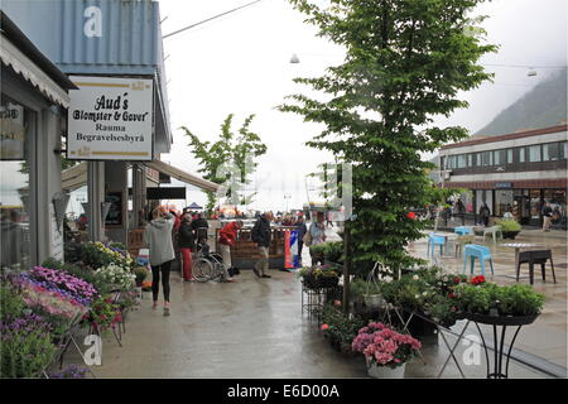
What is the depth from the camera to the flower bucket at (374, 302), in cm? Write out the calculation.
Opposite edges: (364, 301), (384, 301)
Real span parallel to the image plane ≈ 25.7 cm
Apparent span = 384 - 364 = 20 px
Focal length ≈ 520 px
Depth = focal length * real span / apparent span = 520 * 25.7 / 20 = 668.2 cm
